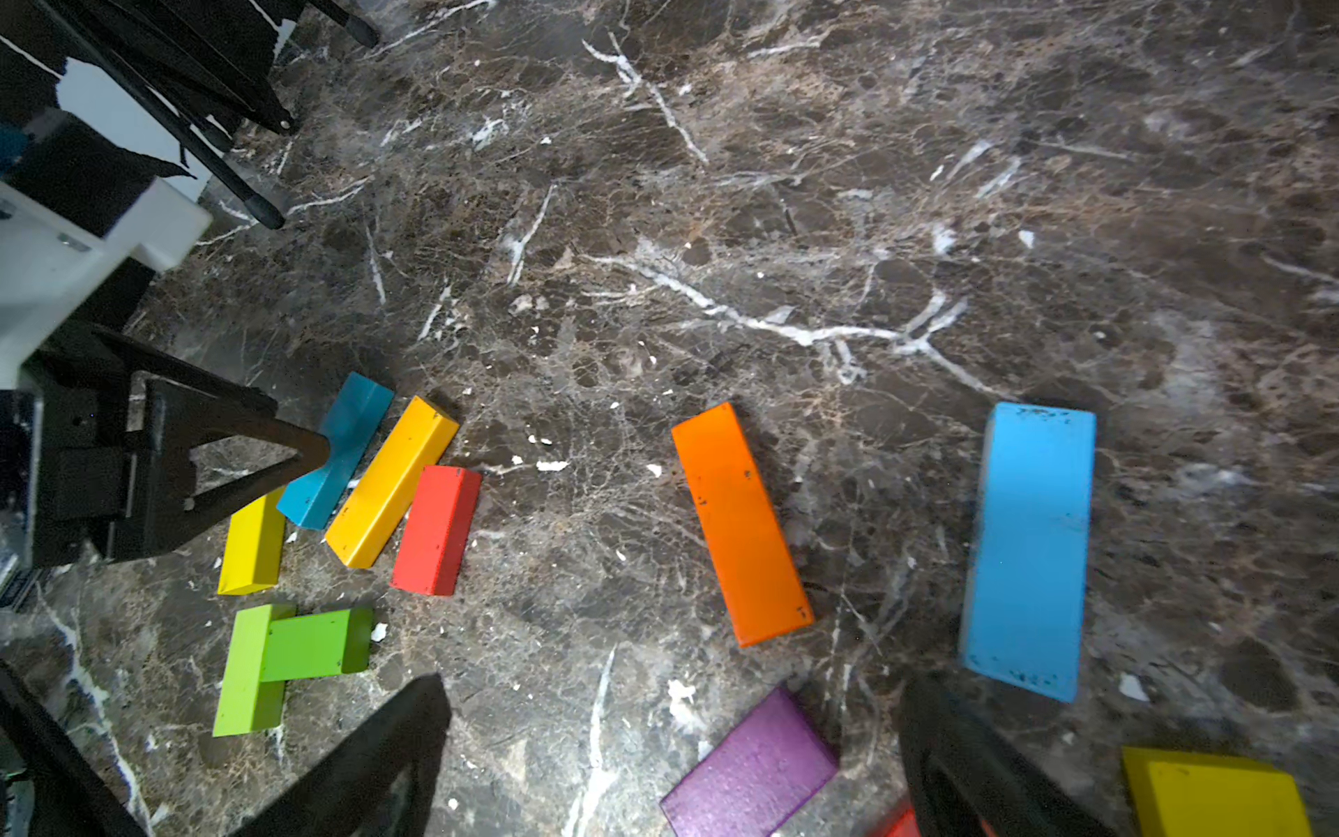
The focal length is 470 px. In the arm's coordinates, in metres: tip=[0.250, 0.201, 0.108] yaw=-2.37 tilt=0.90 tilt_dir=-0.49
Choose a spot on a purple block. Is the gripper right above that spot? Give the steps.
Purple block: pixel (754, 768)
Spot straight below the gripper: (758, 668)
Error right in the picture: about 0.000 m
Error up in the picture: about -0.029 m
Picture right, in the arm's axes = (cos(yaw), sin(yaw)) = (cos(-2.37), sin(-2.37)) = (-0.717, -0.697)
Picture up, in the arm's axes = (-sin(yaw), cos(yaw)) = (0.697, -0.717)
Move = error right * picture right + error up * picture up = 0.000 * (-0.717, -0.697) + (-0.029) * (0.697, -0.717) = (-0.020, 0.021) m
Goal = tip + move = (0.250, 0.201) + (-0.020, 0.021) = (0.230, 0.222) m
Distance to move = sqrt((-0.020)^2 + 0.021^2) = 0.029 m
Lined up (within 0.02 m)? 0.029 >= 0.02, so no
